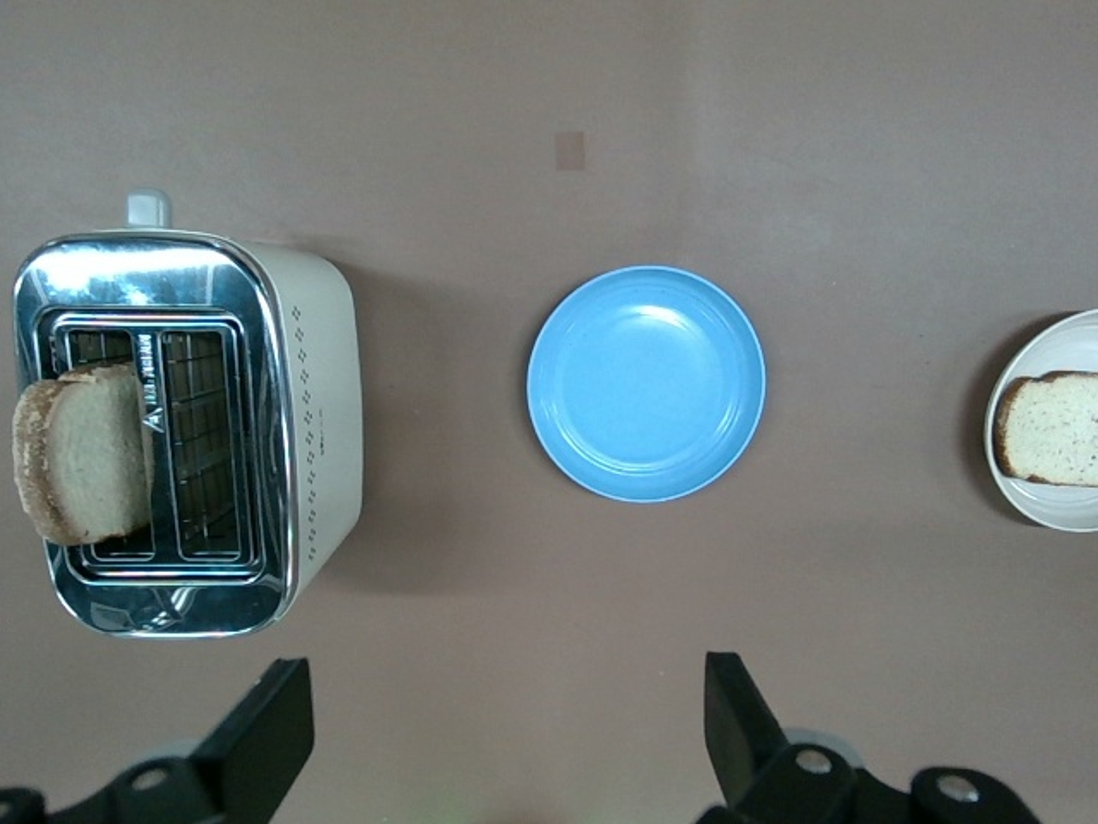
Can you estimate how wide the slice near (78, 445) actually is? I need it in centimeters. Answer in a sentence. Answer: To fit around the slice near (78, 445), the fingers should spread 7.0 centimeters.
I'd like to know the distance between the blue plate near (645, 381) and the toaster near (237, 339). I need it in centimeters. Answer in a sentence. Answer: From the blue plate near (645, 381) to the toaster near (237, 339) it is 32.1 centimeters.
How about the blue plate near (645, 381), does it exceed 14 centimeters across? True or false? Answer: True
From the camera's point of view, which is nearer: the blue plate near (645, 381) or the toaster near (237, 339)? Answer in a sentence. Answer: Out of the blue plate near (645, 381) and the toaster near (237, 339), closest to the camera is the toaster.
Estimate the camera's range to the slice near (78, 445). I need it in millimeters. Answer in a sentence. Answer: The slice near (78, 445) has a depth from the camera of 363 millimeters.
